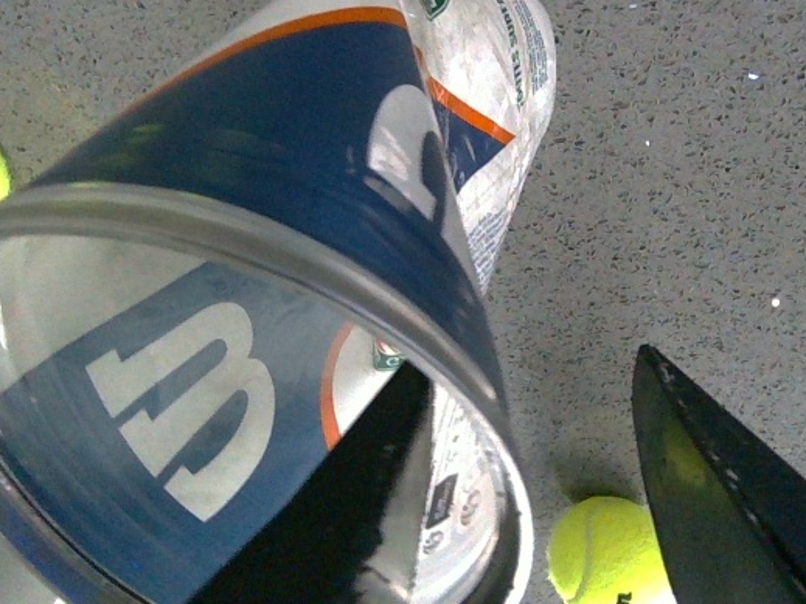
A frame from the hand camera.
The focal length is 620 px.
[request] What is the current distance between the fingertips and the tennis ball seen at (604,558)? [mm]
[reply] Roughly 276 millimeters.
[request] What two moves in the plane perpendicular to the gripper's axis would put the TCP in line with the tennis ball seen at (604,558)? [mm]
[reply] Right by 64 millimeters, then down by 240 millimeters.
